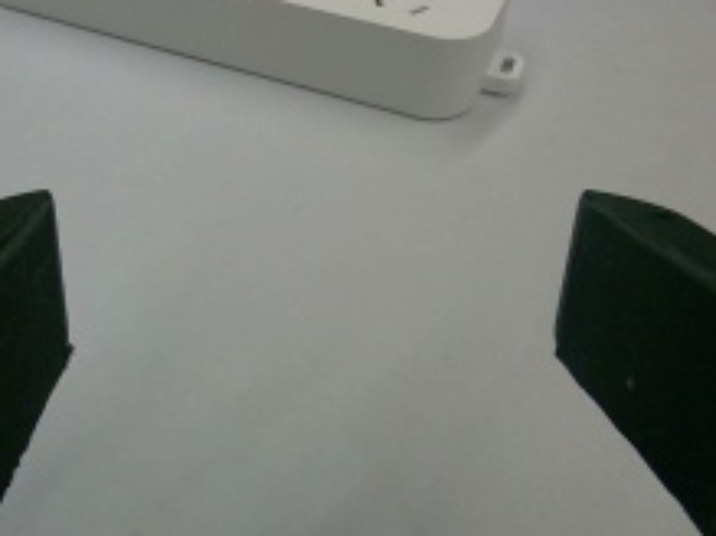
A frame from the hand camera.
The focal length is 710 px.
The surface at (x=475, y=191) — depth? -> approximately 0.226 m
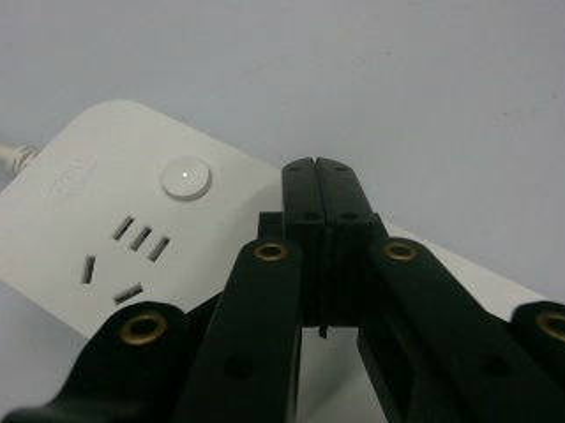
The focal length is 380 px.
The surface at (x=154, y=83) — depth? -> approximately 0.176 m
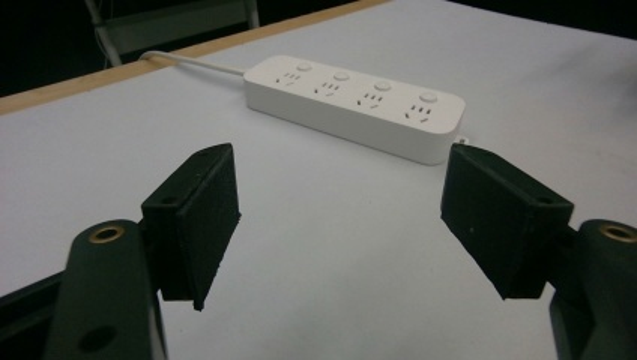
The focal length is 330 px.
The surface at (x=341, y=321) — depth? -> approximately 0.172 m
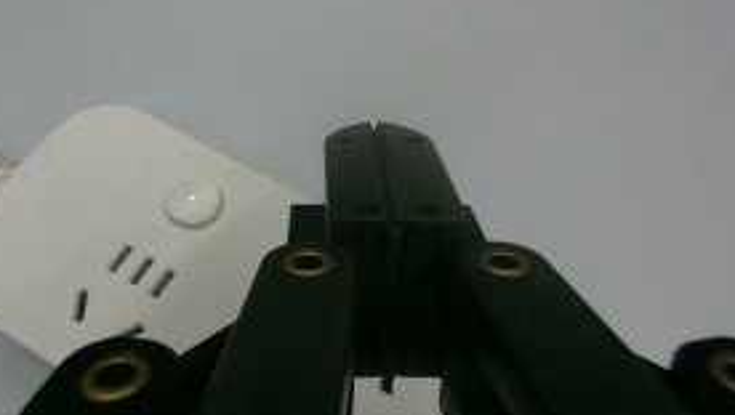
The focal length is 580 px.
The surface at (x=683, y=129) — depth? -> approximately 0.223 m
